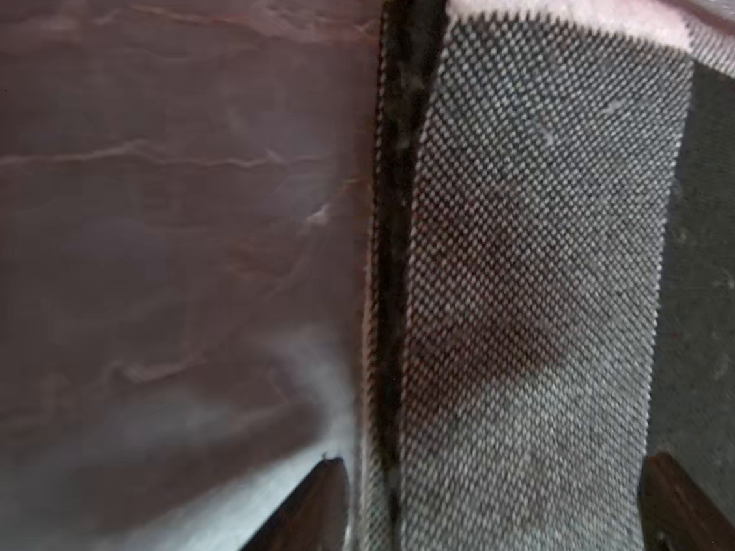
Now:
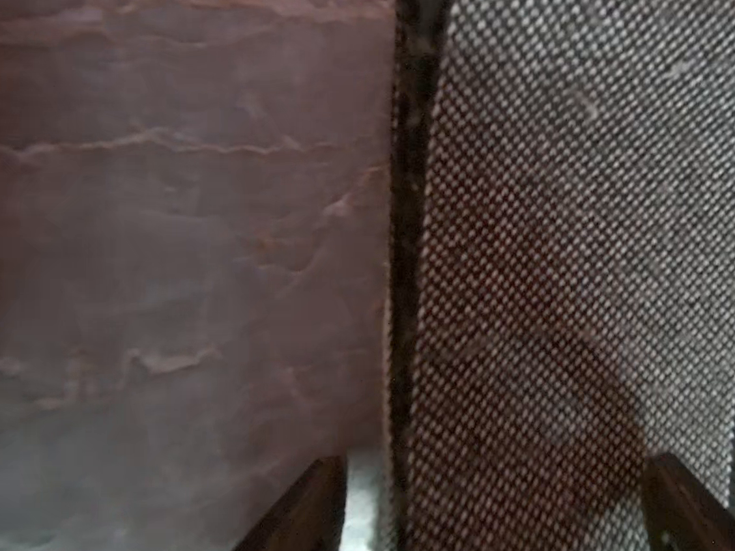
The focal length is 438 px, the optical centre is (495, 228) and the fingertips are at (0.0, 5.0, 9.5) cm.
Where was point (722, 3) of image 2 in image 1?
[646, 55]
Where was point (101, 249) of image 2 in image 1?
[80, 263]
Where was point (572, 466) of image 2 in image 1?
[529, 433]
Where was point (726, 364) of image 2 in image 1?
[644, 340]
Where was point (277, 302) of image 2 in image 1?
[261, 307]
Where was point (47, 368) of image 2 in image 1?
[19, 387]
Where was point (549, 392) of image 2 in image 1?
[512, 373]
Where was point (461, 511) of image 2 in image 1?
[444, 478]
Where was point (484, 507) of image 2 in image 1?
[462, 473]
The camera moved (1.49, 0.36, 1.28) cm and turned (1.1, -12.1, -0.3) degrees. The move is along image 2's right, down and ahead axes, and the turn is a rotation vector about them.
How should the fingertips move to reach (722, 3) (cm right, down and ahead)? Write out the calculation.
In image 1: (646, 55)
Lens distortion: small
Without the rotation = (646, 55) rotated by (-1.1, 12.1, 0.3) degrees = (759, 48)
Shift in y = 48 - 3 = 45 px
Pixels from centre = 48 - 228 = -180 px
Depth = (focal length * move down - pixels from centre * move ahead) / shift = (438 * 0.36 - (-180) * 1.28) / 45 = (157.68 - (-230.4)) / 45 = 388.08 / 45 = 8.6 cm
Right of the camera: about 4.5 cm
Down from the camera: about -4.1 cm
Offset = (right, down, depth) - fingertips = (4.5, -4.1, 8.6) - (0.0, 5.0, 9.5) = (4.5, -9.1, -0.9) cm
Between the fingers? no
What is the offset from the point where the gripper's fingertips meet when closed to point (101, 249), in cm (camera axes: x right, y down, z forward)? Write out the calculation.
In image 1: (80, 263)
Lens distortion: small
Without the rotation = (80, 263) rotated by (-1.1, 12.1, 0.3) degrees = (228, 264)
Shift in x = 228 - 101 = 127 px
Pixels from centre = 228 - 495 = -267 px
Depth = (focal length * move right - pixels from centre * move ahead) / shift = (438 * 1.49 - (-267) * 1.28) / 127 = (652.62 - (-341.76)) / 127 = 994.38 / 127 = 7.8 cm
Right of the camera = (x - centre x) * depth / focal length = (101 - 495) * 7.8 / 438 = -7.0 cm
Down from the camera = (y - centre y) * depth / focal length = (249 - 228) * 7.8 / 438 = 0.4 cm
Offset = (right, down, depth) - fingertips = (-7.0, 0.4, 7.8) - (0.0, 5.0, 9.5) = (-7.0, -4.6, -1.7) cm
Between the fingers? no
